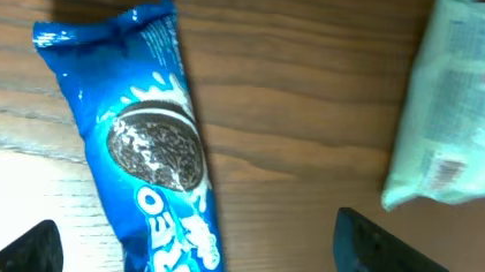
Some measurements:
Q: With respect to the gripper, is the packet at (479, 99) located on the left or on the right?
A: right
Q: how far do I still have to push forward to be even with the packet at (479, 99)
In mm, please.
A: 108
